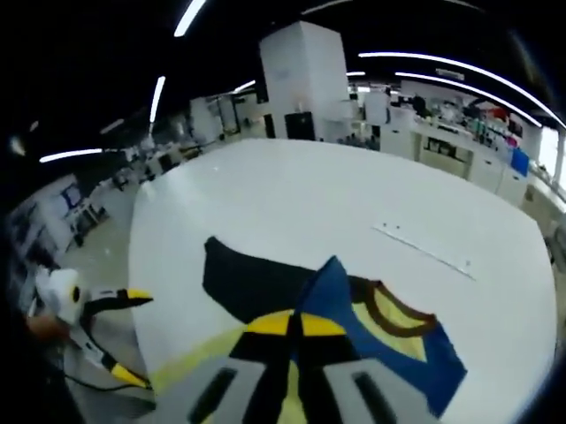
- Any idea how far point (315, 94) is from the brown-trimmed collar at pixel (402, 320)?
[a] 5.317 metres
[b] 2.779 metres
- b
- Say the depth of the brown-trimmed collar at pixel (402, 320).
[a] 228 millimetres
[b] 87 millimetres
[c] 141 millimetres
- a
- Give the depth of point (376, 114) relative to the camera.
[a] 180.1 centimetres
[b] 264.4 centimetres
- a
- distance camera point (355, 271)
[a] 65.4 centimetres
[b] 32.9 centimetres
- b
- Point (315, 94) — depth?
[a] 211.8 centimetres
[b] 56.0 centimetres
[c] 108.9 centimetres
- a
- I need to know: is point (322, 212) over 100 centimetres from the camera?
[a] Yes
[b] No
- b
